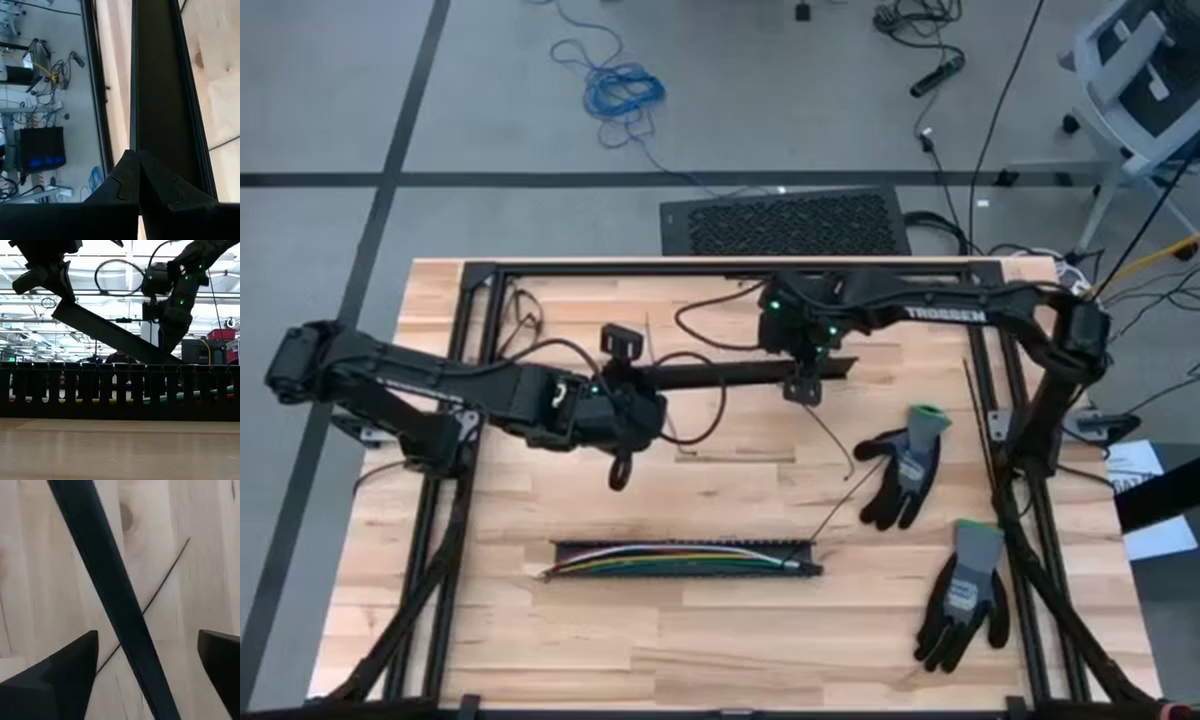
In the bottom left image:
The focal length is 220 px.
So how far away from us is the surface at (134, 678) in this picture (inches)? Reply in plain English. 8 inches or so.
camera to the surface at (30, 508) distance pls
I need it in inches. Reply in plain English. 8 inches from the camera.
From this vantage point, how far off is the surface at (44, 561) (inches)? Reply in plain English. About 8 inches.
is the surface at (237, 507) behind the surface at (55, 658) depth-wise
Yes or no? yes
